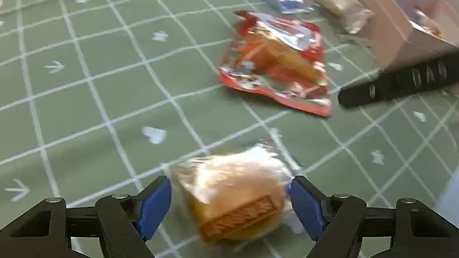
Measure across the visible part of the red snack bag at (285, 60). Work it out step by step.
Actual size: about 9.0 cm
Endpoints: (230, 44), (325, 72)
Size in the image = sqrt((325 - 230)^2 + (72 - 44)^2) = 99 px
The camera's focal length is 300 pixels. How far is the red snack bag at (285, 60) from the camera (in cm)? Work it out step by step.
Depth = focal length * actual size / size in the image = 300 * 9.0 / 99 = 27.3 cm
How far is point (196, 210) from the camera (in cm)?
14.5
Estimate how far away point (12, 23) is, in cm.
24.0
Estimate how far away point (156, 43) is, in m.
0.259
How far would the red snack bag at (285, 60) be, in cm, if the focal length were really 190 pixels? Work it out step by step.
Depth = focal length * actual size / size in the image = 190 * 9.0 / 99 = 17.3 cm
